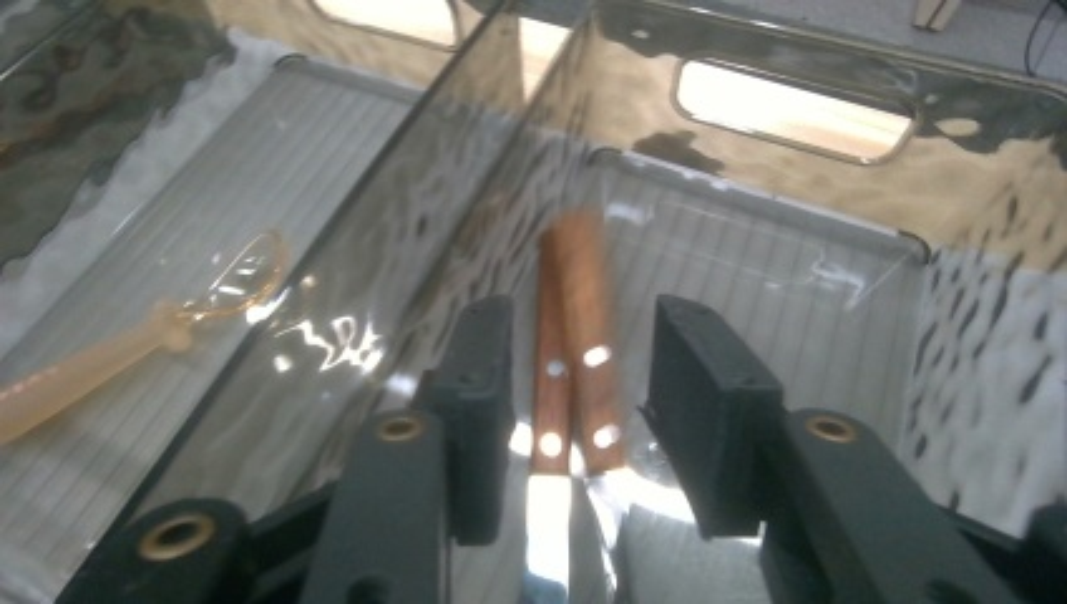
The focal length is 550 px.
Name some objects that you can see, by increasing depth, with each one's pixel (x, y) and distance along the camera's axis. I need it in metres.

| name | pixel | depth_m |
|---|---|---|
| wooden handled knife | [549, 489] | 0.179 |
| clear plastic bin | [884, 227] | 0.220 |
| clear plastic bin | [144, 144] | 0.248 |

